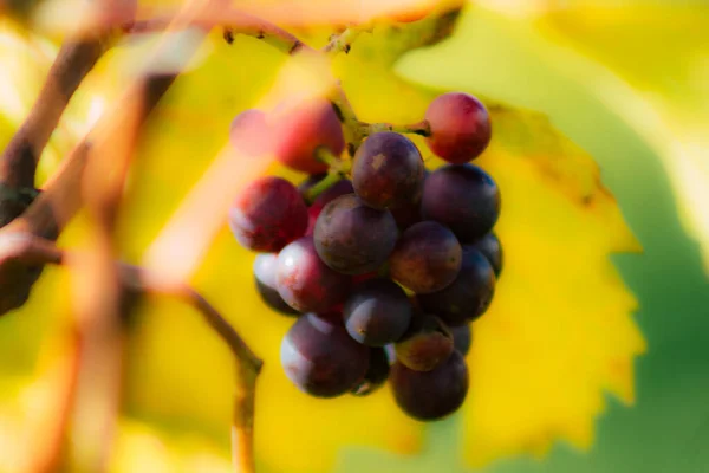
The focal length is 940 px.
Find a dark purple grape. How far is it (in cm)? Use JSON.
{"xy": [323, 357], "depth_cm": 20.9}
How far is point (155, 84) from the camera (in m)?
0.20
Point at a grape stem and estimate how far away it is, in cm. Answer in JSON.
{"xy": [401, 129], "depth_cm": 19.6}
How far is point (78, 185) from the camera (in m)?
0.19
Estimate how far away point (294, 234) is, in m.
0.21
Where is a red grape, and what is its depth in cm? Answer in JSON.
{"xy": [388, 172], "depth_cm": 18.3}
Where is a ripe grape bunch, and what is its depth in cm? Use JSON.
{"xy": [373, 248], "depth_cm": 19.2}
